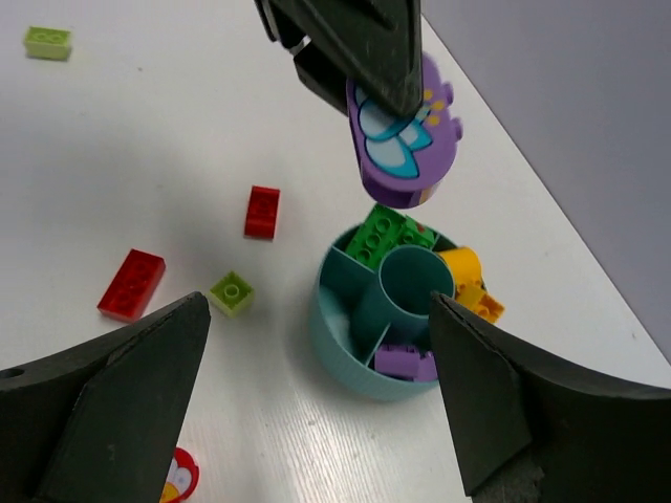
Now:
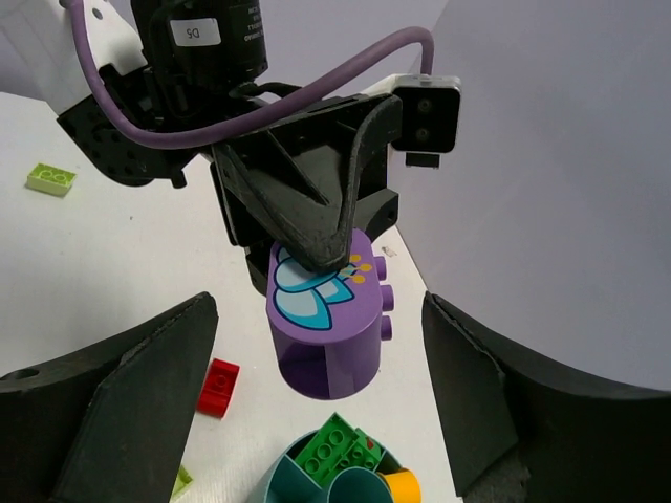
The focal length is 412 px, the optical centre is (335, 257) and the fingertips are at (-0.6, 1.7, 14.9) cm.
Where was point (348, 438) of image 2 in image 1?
[396, 224]
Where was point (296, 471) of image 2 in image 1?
[346, 260]
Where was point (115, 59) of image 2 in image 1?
out of view
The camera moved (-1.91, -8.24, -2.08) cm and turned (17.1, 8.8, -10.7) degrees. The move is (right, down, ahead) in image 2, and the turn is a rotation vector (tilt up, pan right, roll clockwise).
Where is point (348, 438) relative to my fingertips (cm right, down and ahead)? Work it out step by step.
Match in image 1: (396, 224)
Lens distortion: small
Without the rotation = (396, 224) rotated by (-17.1, -8.8, 10.7) degrees = (326, 354)
Shift in y = 354 − 438 = -84 px
Pixels from centre = 354 − 257 = 97 px
Depth = (focal length × move down − pixels from centre × move ahead) ÷ shift = (412 × (-8.24) − 97 × (-2.08)) ÷ (-84) = (-3394.88 − (-201.76)) ÷ (-84) = -3193.12 ÷ (-84) = 38.0 cm
Right of the camera = (x − centre x) × depth ÷ focal length = (348 − 335) × 38.0 ÷ 412 = 1.2 cm
Down from the camera = (y − centre y) × depth ÷ focal length = (438 − 257) × 38.0 ÷ 412 = 16.7 cm
Offset = (right, down, depth) − fingertips = (1.2, 16.7, 38.0) − (-0.6, 1.7, 14.9) = (1.8, 15.0, 23.1) cm
Is that point where the fingertips would close? no
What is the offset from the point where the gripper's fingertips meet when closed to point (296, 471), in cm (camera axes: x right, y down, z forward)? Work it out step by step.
Match in image 1: (346, 260)
Lens distortion: small
Without the rotation = (346, 260) rotated by (-17.1, -8.8, 10.7) degrees = (268, 383)
Shift in y = 383 − 471 = -88 px
Pixels from centre = 383 − 257 = 126 px
Depth = (focal length × move down − pixels from centre × move ahead) ÷ shift = (412 × (-8.24) − 126 × (-2.08)) ÷ (-88) = (-3394.88 − (-262.08)) ÷ (-88) = -3132.8 ÷ (-88) = 35.6 cm
Right of the camera ≈ -3.5 cm
Down from the camera ≈ 18.6 cm
Offset = (right, down, depth) − fingertips = (-3.5, 18.6, 35.6) − (-0.6, 1.7, 14.9) = (-2.9, 16.9, 20.7) cm
Is that point where the fingertips would close? no
